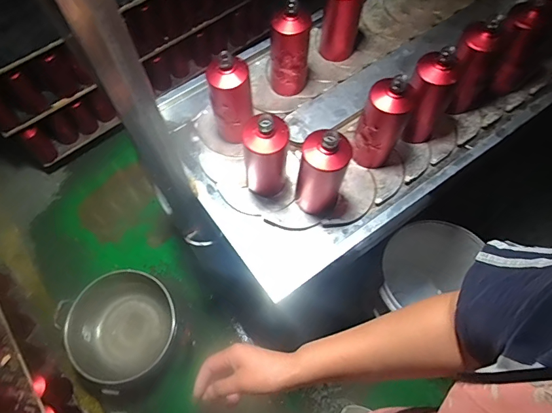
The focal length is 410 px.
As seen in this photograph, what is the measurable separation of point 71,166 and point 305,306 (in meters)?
1.094

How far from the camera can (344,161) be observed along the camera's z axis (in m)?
0.652

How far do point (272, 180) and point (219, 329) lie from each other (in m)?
0.857

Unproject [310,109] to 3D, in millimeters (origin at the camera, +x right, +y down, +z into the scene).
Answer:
(75, -215, 908)

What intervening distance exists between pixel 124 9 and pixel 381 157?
1.074m

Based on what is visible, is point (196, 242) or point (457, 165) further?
point (196, 242)

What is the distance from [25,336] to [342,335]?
1128 millimetres

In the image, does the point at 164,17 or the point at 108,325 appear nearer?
the point at 108,325

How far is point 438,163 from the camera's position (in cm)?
86.6

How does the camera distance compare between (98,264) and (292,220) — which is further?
(98,264)

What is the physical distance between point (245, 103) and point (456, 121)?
474mm

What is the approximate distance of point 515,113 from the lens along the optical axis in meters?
0.922

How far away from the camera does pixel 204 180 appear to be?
84.3 centimetres

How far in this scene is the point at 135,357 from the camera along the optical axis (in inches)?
49.43

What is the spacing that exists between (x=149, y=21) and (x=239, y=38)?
438 millimetres

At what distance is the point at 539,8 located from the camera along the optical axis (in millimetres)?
794

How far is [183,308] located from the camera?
4.739 ft

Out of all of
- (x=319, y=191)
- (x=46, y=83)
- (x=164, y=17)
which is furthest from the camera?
(x=164, y=17)

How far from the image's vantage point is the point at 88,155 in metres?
1.623

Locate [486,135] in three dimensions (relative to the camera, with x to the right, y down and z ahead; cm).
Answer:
(43.9, -14.9, 89.2)

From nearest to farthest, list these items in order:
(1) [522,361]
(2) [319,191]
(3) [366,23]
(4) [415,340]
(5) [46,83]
(1) [522,361]
(4) [415,340]
(2) [319,191]
(3) [366,23]
(5) [46,83]

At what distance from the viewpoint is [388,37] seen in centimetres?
103.9

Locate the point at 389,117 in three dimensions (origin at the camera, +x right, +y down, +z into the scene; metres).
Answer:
(0.192, -0.152, 0.710)
